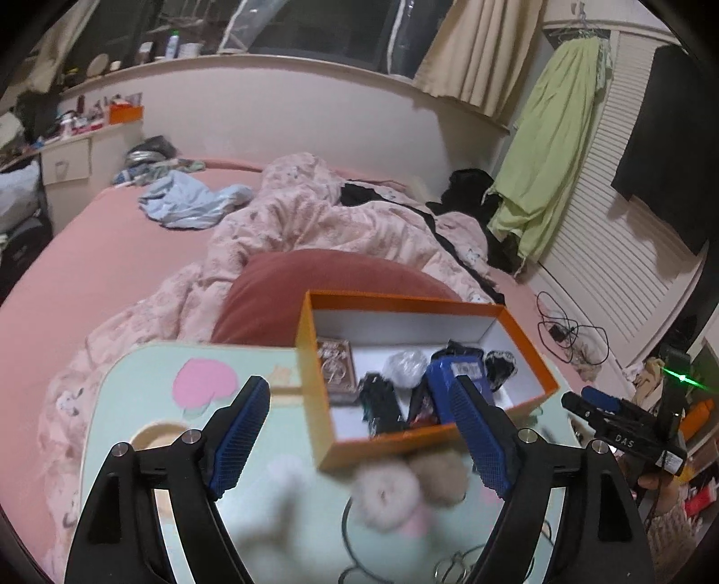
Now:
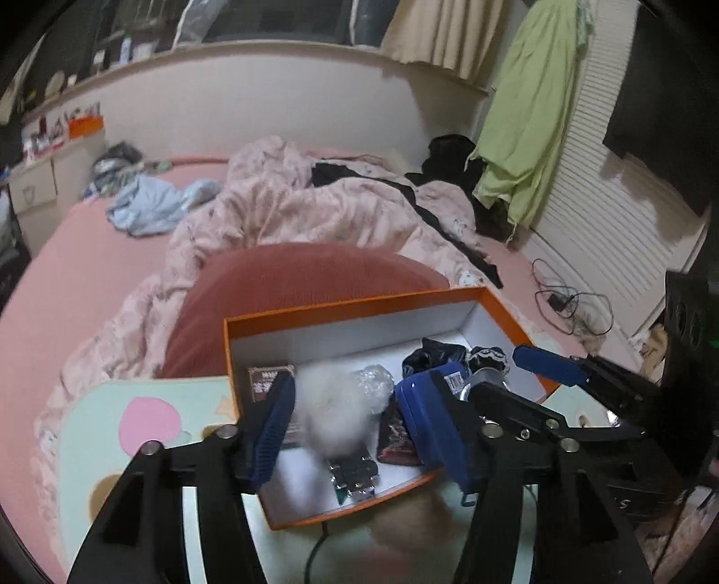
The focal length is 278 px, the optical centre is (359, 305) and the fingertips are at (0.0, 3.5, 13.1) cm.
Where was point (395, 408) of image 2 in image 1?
[425, 386]
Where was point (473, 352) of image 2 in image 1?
[489, 354]
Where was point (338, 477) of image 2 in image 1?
[378, 426]
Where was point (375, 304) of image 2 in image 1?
[414, 303]
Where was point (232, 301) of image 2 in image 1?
[286, 291]
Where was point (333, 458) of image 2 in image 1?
[377, 413]
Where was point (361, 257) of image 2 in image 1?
[396, 269]
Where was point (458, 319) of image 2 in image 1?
[479, 331]
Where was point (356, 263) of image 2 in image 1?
[393, 273]
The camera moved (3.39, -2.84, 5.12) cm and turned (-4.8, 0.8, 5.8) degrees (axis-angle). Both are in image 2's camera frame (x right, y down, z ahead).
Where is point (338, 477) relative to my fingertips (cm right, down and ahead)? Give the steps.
Same point in image 1: (378, 426)
Lens distortion: too large to triangulate
Depth ≈ 14.3 cm
Right of the camera ≈ -1.2 cm
Down from the camera ≈ 10.2 cm
Offset = (right, down, depth) - fingertips = (-1.2, 10.2, 14.3) - (0.0, 3.5, 13.1) = (-1.2, 6.7, 1.2) cm
Would the fingertips close on that exact spot? no
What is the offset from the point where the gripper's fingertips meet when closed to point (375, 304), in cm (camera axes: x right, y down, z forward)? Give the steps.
Same point in image 1: (414, 303)
Lens distortion: small
Without the rotation = (414, 303) rotated by (4.8, -0.8, -5.8) degrees = (409, 274)
Parallax in x = 409 - 375 = 34 px
Pixels from centre = 409 - 359 = 50 px
Depth = (focal length * move right - pixels from centre * move ahead) / parallax = (278 * 3.39 - 50 * 5.12) / 34 = (942.42 - 256) / 34 = 686.42 / 34 = 20.2 cm
Right of the camera = (x - centre x) * depth / focal length = (375 - 359) * 20.2 / 278 = 1.2 cm
Down from the camera = (y - centre y) * depth / focal length = (304 - 305) * 20.2 / 278 = -0.1 cm
Offset = (right, down, depth) - fingertips = (1.2, -0.1, 20.2) - (0.0, 3.5, 13.1) = (1.2, -3.6, 7.1) cm
Would the fingertips close on that exact spot? no
